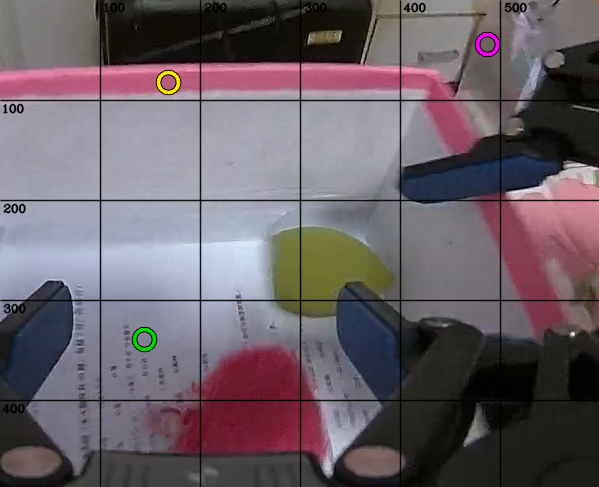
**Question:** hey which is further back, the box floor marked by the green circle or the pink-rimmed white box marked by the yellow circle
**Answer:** The box floor.

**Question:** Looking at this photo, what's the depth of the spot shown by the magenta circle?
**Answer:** 1.119 m.

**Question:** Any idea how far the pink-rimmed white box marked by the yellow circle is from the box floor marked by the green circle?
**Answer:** 0.114 m.

